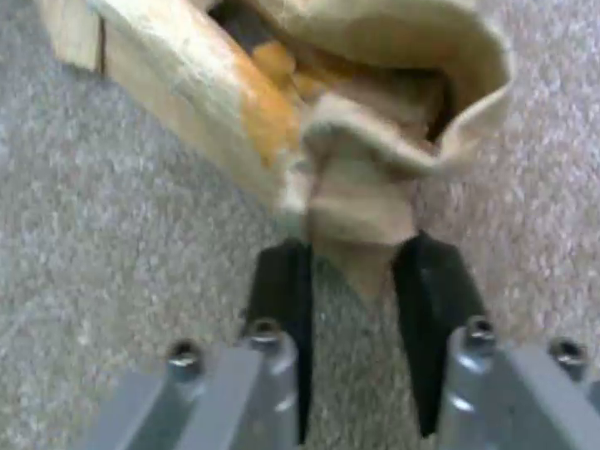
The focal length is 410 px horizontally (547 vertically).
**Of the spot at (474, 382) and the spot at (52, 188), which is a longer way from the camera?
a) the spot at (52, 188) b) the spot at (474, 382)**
a)

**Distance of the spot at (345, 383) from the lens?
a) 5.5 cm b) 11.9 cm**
b)

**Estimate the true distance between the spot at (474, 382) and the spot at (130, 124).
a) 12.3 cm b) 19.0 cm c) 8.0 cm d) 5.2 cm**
a)

